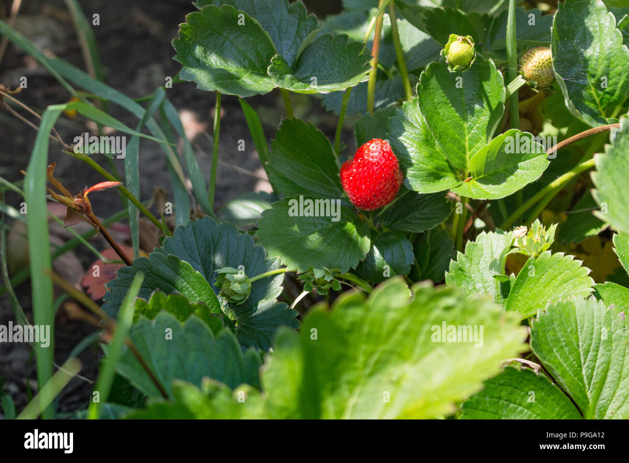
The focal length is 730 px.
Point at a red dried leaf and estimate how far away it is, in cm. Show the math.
Location: (103, 273)
Opposite edges: (87, 293), (124, 246)
Apparent size = √((124 - 87)² + (293 - 246)²) = 60 px
Actual size ≈ 3.1 cm
Depth = focal length × actual size / apparent size = 730 × 3.1 / 60 = 37.7 cm
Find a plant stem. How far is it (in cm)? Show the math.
Location: (561, 178)
Opposite edges: (505, 228), (608, 124)
Apparent size = √((608 - 505)² + (228 - 124)²) = 146 px
Actual size ≈ 5.9 cm
Depth = focal length × actual size / apparent size = 730 × 5.9 / 146 = 29.5 cm
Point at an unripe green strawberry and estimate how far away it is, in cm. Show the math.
Location: (538, 67)
Opposite edges: (532, 48), (545, 88)
Apparent size = √((545 - 532)² + (88 - 48)²) = 42 px
Actual size ≈ 1.7 cm
Depth = focal length × actual size / apparent size = 730 × 1.7 / 42 = 29.5 cm
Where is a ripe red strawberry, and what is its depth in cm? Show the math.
Location: (371, 175)
Opposite edges: (363, 209), (381, 140)
Apparent size = √((381 - 363)² + (209 - 140)²) = 71 px
Actual size ≈ 2.8 cm
Depth = focal length × actual size / apparent size = 730 × 2.8 / 71 = 28.8 cm
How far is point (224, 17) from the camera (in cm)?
30.3
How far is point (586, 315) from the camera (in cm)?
25.6
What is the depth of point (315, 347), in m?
0.21
